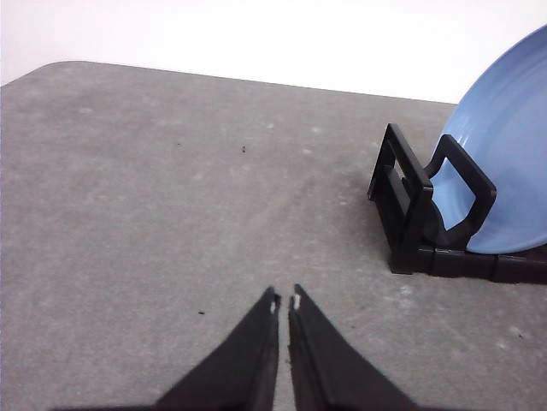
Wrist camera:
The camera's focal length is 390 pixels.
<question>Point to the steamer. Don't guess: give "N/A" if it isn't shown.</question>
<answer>N/A</answer>
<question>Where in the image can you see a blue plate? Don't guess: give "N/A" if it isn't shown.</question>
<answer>(506, 171)</answer>
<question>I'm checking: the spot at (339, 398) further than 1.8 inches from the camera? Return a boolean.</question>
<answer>True</answer>
